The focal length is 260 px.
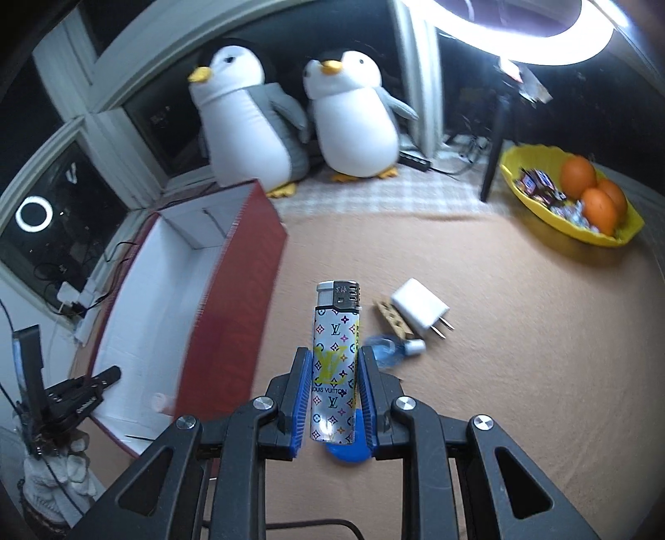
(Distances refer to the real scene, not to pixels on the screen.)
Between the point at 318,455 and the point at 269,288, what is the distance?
0.19 metres

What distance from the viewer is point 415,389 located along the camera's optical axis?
0.21 metres

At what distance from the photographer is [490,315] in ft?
0.74

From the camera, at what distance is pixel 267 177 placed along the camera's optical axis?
37.0 cm

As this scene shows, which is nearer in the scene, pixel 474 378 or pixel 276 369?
pixel 474 378

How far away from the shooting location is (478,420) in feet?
0.21

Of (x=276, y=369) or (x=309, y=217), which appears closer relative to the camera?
(x=276, y=369)

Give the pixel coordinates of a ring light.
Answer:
(519,33)

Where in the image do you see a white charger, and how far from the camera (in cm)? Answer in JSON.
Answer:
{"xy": [420, 307], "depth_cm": 22.8}

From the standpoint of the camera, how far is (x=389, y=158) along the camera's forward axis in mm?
343

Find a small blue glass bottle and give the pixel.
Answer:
(386,353)

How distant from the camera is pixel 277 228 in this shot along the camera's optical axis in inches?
12.41

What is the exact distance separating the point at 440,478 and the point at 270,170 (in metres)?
0.41

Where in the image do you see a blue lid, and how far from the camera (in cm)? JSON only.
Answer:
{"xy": [347, 452], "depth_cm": 18.4}

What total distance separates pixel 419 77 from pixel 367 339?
0.37 meters

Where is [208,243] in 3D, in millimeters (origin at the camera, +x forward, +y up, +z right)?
(373, 72, -200)

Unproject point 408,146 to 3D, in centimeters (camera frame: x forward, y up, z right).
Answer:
(39.3, 25.3, 13.3)

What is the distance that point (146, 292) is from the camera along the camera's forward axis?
0.29 m

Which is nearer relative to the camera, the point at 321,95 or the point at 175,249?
the point at 321,95

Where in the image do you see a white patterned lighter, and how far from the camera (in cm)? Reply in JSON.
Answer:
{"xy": [336, 353], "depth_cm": 11.5}

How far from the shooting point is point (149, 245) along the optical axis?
29.6cm

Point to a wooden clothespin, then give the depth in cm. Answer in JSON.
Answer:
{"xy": [393, 317], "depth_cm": 23.4}

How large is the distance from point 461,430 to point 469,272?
231 mm
